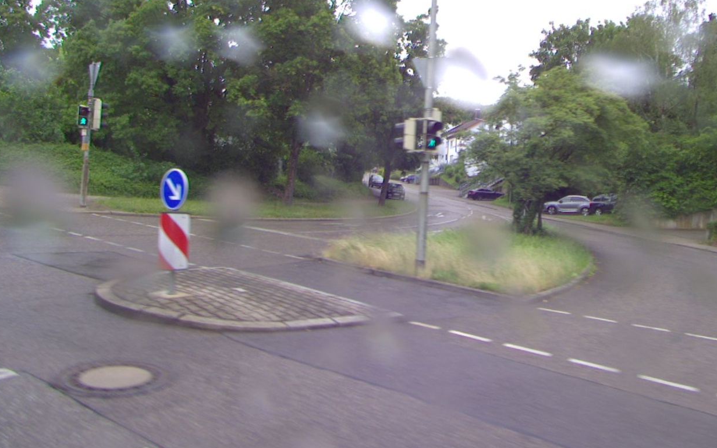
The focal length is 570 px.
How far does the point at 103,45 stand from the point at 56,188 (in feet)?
20.2

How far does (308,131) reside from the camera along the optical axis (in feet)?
85.9

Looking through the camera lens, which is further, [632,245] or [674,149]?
[674,149]

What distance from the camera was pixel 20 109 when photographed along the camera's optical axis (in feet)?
76.2

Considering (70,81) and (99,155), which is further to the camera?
(70,81)

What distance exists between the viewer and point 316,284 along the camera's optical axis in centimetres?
909

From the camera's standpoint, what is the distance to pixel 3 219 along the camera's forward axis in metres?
13.2

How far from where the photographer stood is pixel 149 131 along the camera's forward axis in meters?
32.7

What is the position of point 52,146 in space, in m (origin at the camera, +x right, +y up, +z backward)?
(-11.57, 2.86, -23.33)

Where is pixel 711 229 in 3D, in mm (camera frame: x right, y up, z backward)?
(17548, -288, -26801)

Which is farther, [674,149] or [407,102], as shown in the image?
[407,102]

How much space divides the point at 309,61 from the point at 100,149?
9.61 meters

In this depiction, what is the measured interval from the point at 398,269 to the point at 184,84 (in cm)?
1759

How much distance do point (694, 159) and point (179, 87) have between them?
95.1 ft

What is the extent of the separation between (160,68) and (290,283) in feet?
67.7

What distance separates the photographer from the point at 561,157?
19.4 meters

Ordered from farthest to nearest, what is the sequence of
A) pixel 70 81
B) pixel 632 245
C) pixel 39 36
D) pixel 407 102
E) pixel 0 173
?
1. pixel 407 102
2. pixel 39 36
3. pixel 70 81
4. pixel 632 245
5. pixel 0 173

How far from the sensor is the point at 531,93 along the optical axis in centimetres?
1722

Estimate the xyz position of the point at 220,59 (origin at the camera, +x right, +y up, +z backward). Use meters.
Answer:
(-5.52, 6.45, -23.85)

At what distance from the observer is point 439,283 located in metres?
10.1

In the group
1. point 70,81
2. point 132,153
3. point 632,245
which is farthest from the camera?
point 70,81

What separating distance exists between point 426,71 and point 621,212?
28.4 m

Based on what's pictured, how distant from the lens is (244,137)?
3253 centimetres
